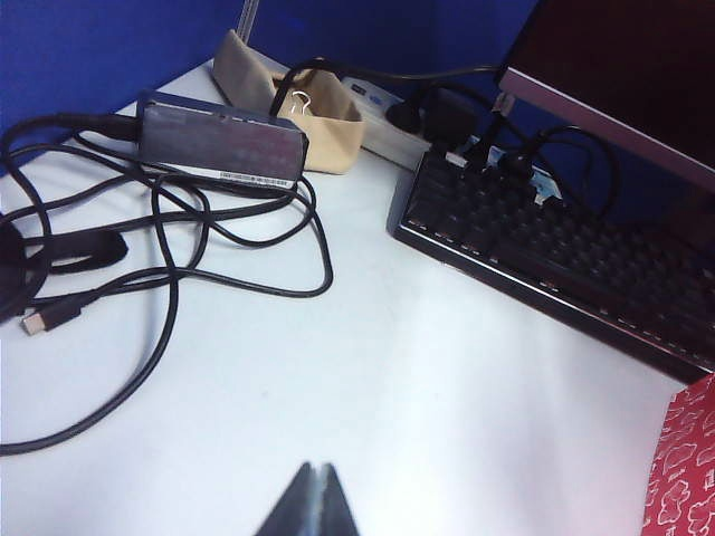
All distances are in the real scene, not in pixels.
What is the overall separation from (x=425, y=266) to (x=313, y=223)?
3.68 inches

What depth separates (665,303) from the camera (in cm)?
44.4

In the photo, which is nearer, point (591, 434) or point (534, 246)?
point (591, 434)

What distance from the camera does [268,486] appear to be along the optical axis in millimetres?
219

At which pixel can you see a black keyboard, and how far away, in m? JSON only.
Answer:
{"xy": [559, 251], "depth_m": 0.436}

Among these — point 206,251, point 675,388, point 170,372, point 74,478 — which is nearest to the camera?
point 74,478

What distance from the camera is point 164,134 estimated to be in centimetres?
32.2

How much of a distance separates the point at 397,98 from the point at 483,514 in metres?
0.441

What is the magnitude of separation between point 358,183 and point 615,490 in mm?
300

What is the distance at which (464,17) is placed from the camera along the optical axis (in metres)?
0.536

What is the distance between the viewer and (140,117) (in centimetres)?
31.4

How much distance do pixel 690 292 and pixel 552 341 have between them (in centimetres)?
18.4

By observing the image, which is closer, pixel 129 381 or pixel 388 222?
pixel 129 381

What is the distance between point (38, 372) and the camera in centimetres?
21.5

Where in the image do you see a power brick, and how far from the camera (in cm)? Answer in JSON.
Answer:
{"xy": [218, 144], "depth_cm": 33.9}

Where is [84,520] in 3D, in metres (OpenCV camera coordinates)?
(-0.101, 0.090, 0.182)

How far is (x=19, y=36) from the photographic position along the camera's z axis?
26.0 centimetres

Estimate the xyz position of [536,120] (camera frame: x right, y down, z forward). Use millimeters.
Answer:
(184, -162, 552)

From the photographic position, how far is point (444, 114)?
48.9cm
